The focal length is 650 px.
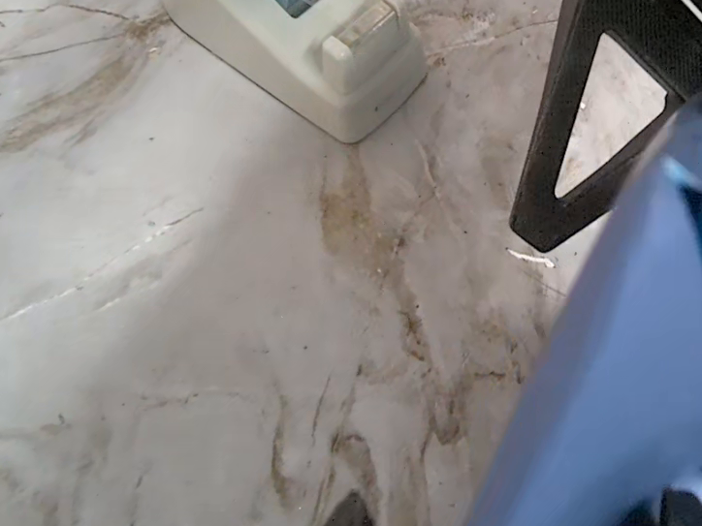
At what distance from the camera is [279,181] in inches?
10.75

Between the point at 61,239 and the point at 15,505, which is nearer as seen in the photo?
the point at 15,505

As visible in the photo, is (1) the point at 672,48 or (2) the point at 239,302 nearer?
(1) the point at 672,48

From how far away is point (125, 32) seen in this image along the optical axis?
1.010 ft

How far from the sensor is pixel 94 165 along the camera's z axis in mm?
285

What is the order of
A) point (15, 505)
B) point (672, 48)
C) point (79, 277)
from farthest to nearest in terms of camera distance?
point (79, 277)
point (15, 505)
point (672, 48)

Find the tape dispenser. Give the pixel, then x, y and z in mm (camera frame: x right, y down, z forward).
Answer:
(289, 8), at (-23, -93, 260)

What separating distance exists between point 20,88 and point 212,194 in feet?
0.306

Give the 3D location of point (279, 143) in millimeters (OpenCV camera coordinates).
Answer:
(-26, -46, 279)

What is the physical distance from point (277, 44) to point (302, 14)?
15 millimetres

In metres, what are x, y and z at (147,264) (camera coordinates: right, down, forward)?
(-0.069, -0.001, 0.267)

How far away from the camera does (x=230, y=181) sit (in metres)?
0.276

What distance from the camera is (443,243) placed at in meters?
0.255

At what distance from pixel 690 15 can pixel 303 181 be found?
16.1 cm

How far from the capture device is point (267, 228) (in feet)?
0.874

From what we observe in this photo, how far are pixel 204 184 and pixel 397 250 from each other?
0.262 ft

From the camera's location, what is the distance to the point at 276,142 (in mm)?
280

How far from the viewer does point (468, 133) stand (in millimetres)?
271
